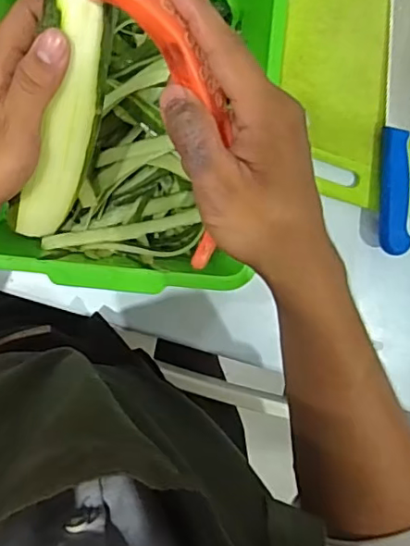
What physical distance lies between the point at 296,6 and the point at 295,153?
32.6 cm

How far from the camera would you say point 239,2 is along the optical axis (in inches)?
19.53

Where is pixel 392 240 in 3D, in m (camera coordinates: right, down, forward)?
(0.178, -0.034, 0.543)

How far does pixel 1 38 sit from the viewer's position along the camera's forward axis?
0.906 feet

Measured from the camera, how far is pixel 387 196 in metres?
0.543

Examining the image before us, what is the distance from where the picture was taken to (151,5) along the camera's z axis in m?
0.245

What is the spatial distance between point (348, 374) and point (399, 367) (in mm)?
305

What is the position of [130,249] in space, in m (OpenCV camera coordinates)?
(-0.063, -0.021, 0.456)

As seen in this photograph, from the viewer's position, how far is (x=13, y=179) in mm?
291

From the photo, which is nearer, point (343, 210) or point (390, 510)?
point (390, 510)

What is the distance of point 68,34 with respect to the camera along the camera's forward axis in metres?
0.263

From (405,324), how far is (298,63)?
28.5 centimetres

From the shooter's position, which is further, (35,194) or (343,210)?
(343,210)

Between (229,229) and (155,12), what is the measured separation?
0.111m

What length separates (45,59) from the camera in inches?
10.25

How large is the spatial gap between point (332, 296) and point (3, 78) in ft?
0.695

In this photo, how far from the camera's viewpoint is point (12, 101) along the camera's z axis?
10.54 inches

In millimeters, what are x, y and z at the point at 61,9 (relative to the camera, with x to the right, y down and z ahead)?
(-72, -132, 257)

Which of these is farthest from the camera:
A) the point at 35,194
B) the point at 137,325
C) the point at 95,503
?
the point at 137,325

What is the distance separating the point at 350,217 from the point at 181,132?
0.346 meters

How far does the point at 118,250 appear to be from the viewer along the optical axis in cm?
45.7

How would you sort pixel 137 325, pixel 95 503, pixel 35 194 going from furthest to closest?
pixel 137 325
pixel 35 194
pixel 95 503
